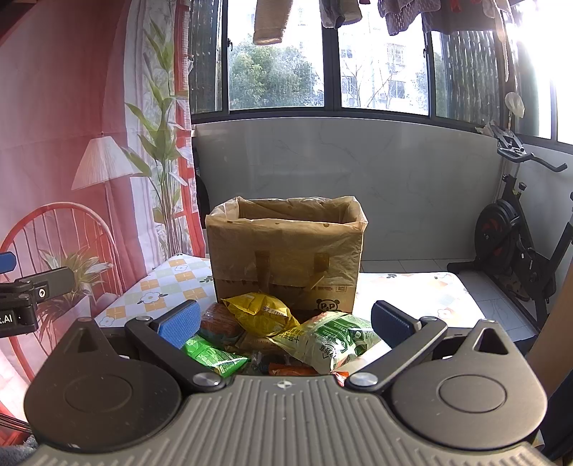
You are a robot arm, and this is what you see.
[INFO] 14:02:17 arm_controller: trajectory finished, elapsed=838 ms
**How far does the camera sit from the open brown box at [286, 251] in centimeters? Tell me briefly.**
I'd say 49.1 centimetres.

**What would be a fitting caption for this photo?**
A robot gripper faces a cardboard box and colourful packets on a table by a window.

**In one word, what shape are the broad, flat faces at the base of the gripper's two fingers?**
Round

**How far into the scene is the point at [331, 339], counting from the camera in centimeters? Tell me briefly.**
Estimated at 36.5 centimetres.

**The open brown box at [286, 251] is how far from the point at [178, 272] in centimeters? Tell me briefly.**
Looks like 44.0 centimetres.

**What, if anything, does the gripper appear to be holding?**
The gripper doesn't appear to be holding anything; its jaws are open in front of some packets.

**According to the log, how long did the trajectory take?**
838 ms

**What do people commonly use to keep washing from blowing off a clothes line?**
Clothes pegs

